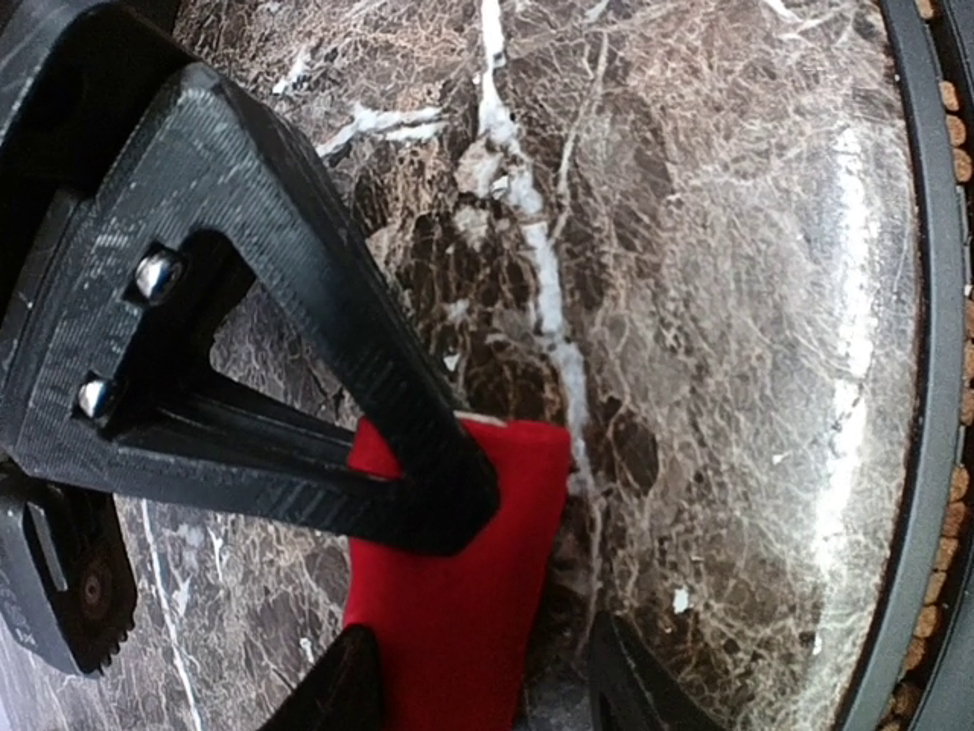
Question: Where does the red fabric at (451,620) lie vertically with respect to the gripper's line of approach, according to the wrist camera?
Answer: A correction of 0.6 centimeters up.

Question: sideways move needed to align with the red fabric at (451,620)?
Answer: Looks like 0.6 centimeters to the left.

